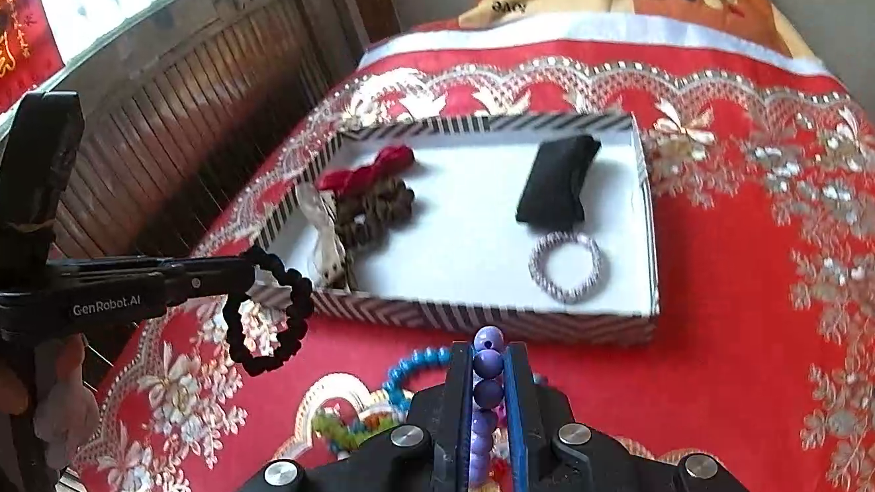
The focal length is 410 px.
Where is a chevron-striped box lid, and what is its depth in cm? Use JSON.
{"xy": [462, 214], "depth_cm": 35.4}
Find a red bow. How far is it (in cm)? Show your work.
Position in the image: (392, 160)
Edges: (322, 191), (413, 154)
Span in pixels = √((413 - 322)² + (191 - 154)²) = 98 px
Physical span ≈ 10.0 cm
Depth = focal length · physical span / span in pixels = 410 · 10.0 / 98 = 41.8 cm
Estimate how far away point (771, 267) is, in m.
0.253
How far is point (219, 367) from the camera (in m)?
0.293
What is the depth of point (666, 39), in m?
0.423
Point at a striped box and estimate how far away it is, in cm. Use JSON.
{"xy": [525, 324], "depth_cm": 24.4}
